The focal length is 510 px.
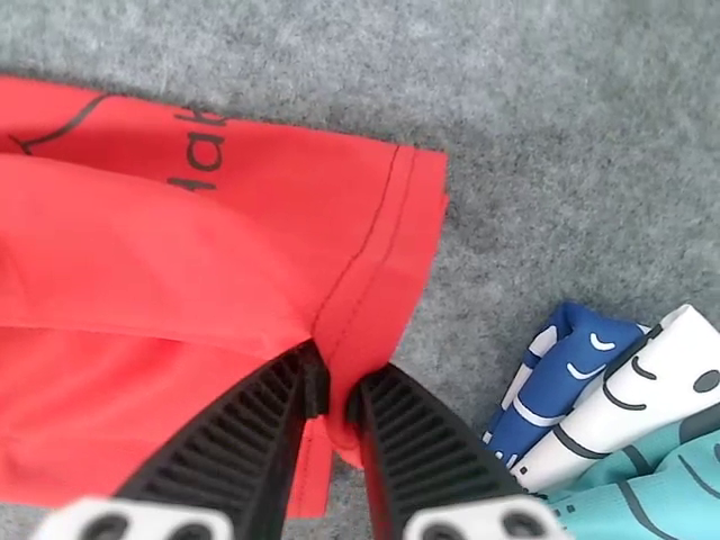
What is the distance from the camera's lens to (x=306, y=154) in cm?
16.8

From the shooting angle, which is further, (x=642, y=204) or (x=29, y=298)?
(x=642, y=204)

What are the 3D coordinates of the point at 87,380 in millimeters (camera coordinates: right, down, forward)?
(-100, 39, 180)

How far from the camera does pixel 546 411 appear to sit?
0.651 ft

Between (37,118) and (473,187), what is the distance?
15.2 centimetres

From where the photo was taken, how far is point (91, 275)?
167 mm

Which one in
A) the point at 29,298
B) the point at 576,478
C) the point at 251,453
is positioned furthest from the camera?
the point at 576,478

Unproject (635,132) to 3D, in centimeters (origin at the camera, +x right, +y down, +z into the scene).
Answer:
(10.2, -5.3, 19.6)

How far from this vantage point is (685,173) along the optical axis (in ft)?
0.664

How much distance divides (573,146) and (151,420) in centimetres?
18.8

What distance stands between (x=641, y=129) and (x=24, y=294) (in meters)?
0.229

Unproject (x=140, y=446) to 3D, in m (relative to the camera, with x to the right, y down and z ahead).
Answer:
(-0.086, 0.065, 0.189)

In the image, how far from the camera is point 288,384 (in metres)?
0.117

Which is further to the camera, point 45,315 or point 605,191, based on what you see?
point 605,191

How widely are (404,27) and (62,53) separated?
0.119 m

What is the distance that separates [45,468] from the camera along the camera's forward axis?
18.9cm

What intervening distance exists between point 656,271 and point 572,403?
0.067 metres

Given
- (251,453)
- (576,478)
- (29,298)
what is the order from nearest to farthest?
1. (251,453)
2. (29,298)
3. (576,478)

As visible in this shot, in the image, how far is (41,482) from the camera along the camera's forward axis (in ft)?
0.624

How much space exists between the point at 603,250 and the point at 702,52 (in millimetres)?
82

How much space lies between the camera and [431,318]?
0.211 metres

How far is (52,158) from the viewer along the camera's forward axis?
166 mm

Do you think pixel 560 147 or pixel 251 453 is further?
pixel 560 147
